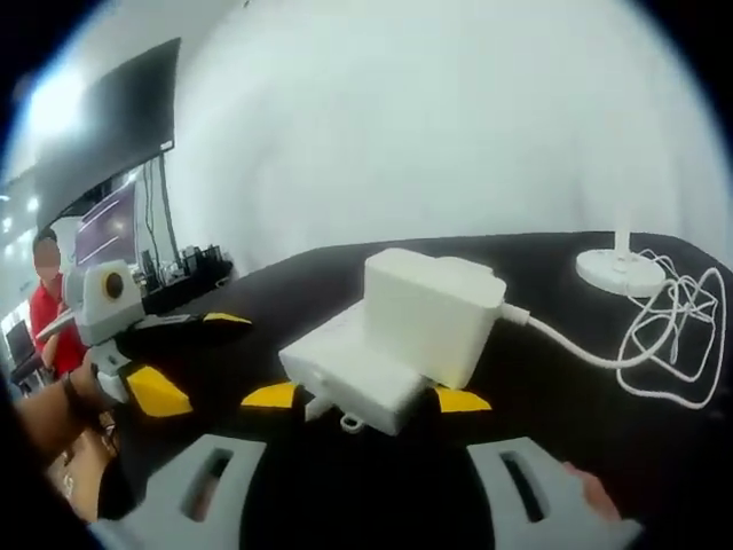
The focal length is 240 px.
From the camera's point of view, which is nearer: the point at (x=351, y=378) or the point at (x=510, y=327)?
Answer:
The point at (x=351, y=378).
The point at (x=392, y=126) is further than the point at (x=233, y=392) by how much? Roughly is fine.
Answer:
416 mm.
dist the point at (x=392, y=126) to the point at (x=510, y=275)? Roughly is fine.
Answer:
520 mm.
the depth at the point at (x=359, y=172)? Roughly is fine.
Answer:
669 mm.
Camera-wise, the point at (x=205, y=132) or the point at (x=510, y=275), which is closer?
Answer:
The point at (x=510, y=275).
dist the point at (x=510, y=327) to the point at (x=359, y=172)? Roughly is fine.
Answer:
626 mm.
